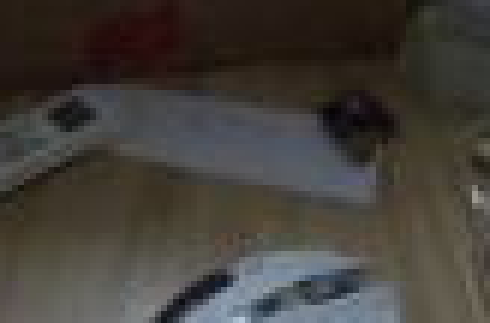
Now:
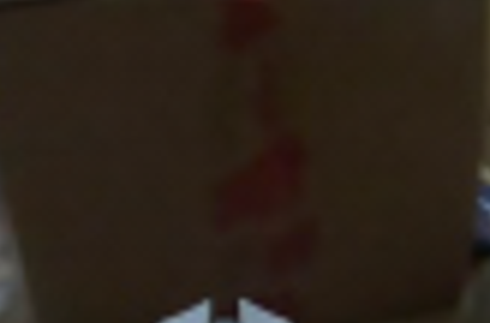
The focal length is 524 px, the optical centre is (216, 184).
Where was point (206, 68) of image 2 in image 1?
out of view
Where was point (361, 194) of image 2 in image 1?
out of view
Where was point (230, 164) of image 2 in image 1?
out of view
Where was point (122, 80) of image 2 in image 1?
out of view
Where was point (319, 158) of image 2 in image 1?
out of view
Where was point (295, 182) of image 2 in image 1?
out of view
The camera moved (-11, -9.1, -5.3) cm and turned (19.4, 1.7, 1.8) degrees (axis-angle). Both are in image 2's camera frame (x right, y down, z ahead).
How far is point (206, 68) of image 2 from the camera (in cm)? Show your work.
Match in image 1: out of view, so can't triangulate
Estimated depth ≈ 36.0 cm
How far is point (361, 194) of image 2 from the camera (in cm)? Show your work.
Match in image 1: out of view, so can't triangulate
Estimated depth ≈ 41.3 cm
